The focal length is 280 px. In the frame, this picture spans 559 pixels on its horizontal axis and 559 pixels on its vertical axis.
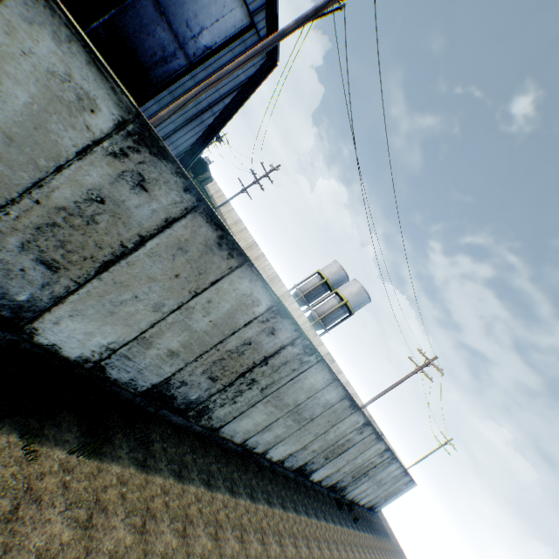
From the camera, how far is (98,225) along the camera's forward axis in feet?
12.1

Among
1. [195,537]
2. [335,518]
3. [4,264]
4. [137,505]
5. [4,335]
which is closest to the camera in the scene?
[4,264]

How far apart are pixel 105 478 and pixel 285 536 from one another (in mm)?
6234

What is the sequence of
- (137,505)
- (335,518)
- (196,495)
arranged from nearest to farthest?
(137,505) → (196,495) → (335,518)

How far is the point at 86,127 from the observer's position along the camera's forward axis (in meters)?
3.12

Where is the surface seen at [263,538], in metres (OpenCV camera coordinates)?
(-0.41, 6.52, 7.04)

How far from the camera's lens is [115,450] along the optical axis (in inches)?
192

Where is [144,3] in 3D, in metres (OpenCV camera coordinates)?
(-7.16, -14.67, 14.84)

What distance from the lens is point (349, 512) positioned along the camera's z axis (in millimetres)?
15008

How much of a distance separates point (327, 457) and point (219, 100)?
20.8 m

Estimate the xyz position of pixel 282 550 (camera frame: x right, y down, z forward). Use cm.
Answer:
(8, 723, 745)

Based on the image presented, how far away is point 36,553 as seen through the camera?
125 inches

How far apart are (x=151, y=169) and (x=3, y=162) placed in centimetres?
148

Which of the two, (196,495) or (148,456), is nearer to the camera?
(148,456)

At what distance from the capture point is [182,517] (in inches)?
207

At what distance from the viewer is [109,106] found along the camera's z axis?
10.2 feet

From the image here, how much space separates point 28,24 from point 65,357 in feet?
14.1

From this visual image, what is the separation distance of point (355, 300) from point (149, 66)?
108 feet

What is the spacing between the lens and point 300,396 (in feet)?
25.3

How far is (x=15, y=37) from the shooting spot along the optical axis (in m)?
2.61

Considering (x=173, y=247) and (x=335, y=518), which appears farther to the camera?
(x=335, y=518)

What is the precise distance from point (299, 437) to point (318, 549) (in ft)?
13.1

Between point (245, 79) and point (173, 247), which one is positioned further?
point (245, 79)
